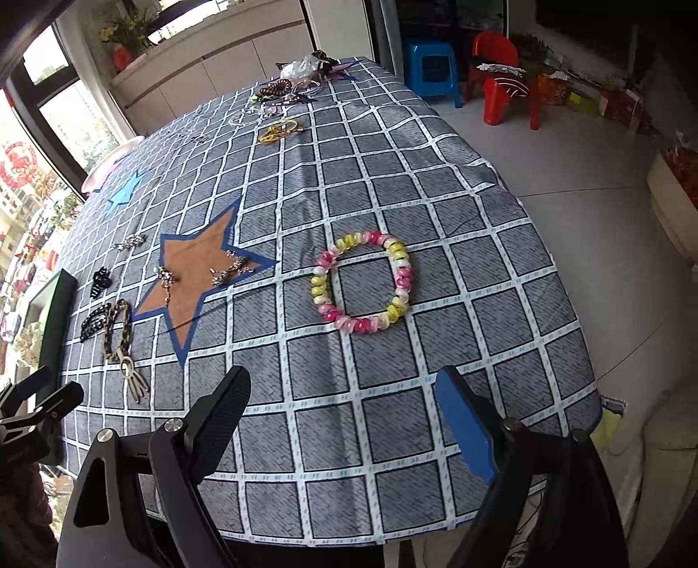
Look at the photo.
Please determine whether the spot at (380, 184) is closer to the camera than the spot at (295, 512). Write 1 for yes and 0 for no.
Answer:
0
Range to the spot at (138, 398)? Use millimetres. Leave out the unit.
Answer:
164
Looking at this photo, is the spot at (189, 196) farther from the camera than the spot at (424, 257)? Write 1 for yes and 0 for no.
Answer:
1
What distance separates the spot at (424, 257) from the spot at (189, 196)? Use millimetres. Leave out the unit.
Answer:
274
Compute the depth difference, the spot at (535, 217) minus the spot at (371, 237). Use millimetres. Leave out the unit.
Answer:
648
